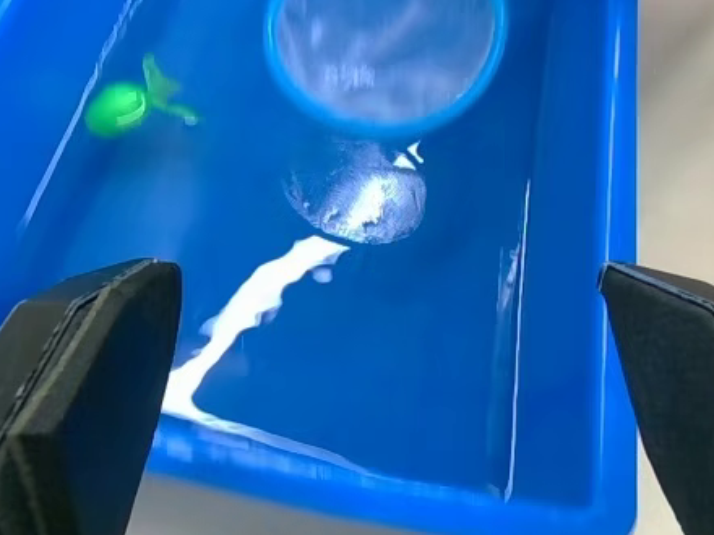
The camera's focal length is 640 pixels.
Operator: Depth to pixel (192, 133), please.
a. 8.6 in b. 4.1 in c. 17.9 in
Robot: a.
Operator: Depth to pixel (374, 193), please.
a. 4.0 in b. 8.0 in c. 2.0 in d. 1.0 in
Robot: b.
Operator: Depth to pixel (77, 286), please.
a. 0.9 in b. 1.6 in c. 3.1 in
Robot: c.
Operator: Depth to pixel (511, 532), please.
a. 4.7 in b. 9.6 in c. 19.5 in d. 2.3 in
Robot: a.
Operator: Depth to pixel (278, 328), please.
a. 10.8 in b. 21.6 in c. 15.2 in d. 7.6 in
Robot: d.
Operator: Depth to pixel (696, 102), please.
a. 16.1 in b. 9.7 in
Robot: b.
